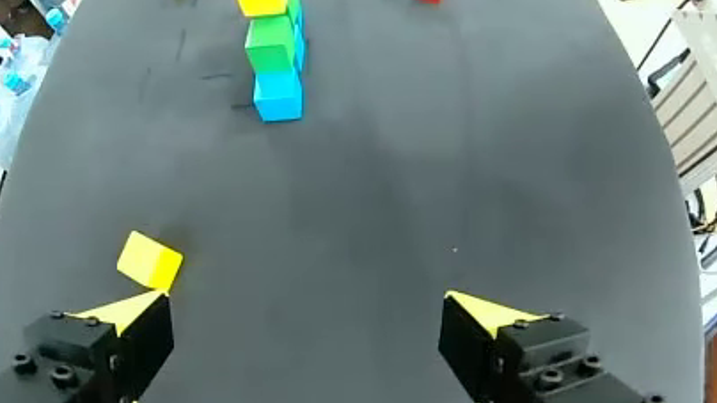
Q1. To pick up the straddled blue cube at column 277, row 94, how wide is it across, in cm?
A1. 3.5

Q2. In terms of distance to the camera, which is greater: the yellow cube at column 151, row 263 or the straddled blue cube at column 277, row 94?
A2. straddled blue cube

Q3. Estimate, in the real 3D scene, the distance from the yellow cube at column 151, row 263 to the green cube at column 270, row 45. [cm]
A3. 16.8

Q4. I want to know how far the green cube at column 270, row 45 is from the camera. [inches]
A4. 9.8

